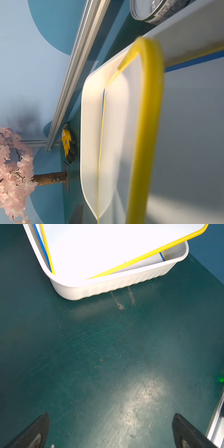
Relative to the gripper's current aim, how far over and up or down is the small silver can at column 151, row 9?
0.053 metres to the right, 0.120 metres up
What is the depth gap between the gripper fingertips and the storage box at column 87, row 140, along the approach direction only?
about 0.239 metres
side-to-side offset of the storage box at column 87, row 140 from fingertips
0.027 metres to the left
